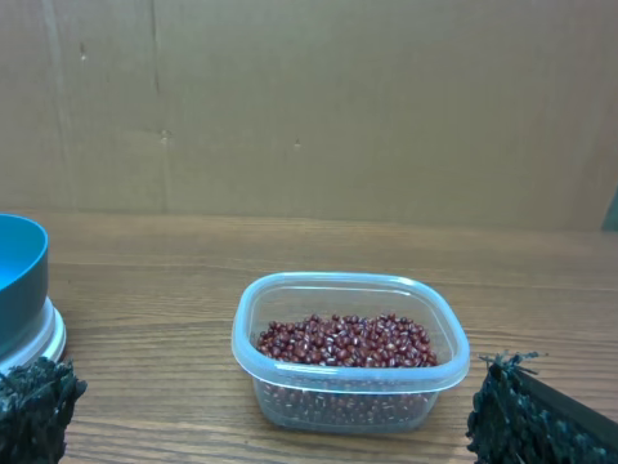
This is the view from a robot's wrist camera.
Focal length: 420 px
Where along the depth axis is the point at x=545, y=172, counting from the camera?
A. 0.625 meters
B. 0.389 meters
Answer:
A.
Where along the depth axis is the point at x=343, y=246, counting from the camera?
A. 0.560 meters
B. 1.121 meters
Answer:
A.
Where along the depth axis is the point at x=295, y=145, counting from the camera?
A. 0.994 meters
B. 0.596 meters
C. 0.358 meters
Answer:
B.
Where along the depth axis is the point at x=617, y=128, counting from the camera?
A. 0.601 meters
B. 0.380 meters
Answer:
A.
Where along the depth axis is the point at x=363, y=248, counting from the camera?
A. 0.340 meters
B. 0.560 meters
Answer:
B.
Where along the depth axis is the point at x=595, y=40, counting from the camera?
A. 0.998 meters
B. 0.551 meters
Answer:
B.
